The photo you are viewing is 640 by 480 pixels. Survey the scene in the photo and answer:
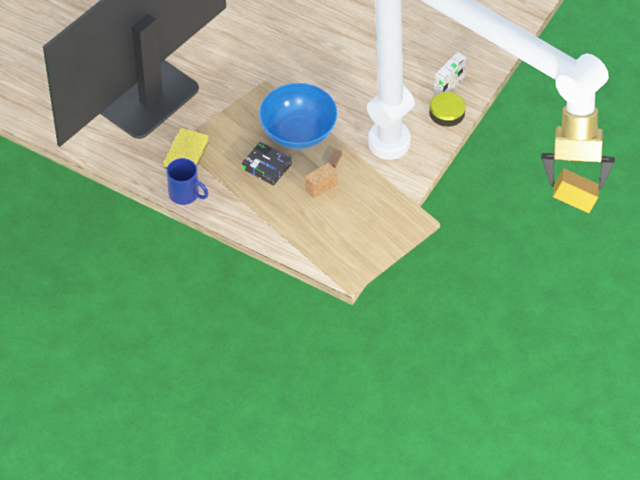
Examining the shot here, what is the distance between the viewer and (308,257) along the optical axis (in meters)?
5.130

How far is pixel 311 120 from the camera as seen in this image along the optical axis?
5.355 meters

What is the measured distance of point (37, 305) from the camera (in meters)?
5.999

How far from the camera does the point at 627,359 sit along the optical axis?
5.904m

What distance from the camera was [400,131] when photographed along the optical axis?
5264 millimetres

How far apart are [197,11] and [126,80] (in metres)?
0.247

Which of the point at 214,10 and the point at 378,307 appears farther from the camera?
the point at 378,307

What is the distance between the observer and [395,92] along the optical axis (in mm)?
5133

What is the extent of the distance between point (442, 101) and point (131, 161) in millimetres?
747

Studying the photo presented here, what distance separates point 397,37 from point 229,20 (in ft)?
2.237

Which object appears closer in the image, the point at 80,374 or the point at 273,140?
the point at 273,140

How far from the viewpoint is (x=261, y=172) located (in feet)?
17.178

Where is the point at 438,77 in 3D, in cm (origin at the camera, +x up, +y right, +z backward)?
(38.4, 28.0, -535.5)

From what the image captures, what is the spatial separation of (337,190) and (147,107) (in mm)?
510

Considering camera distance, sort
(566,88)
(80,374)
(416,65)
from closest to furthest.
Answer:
(566,88), (416,65), (80,374)

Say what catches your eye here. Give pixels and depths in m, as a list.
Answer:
- can (447,109): 5.340 m
- block (576,190): 4.834 m

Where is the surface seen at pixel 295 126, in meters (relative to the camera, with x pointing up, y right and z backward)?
(0.268, -0.058, -5.346)

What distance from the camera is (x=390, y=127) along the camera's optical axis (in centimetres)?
522.8
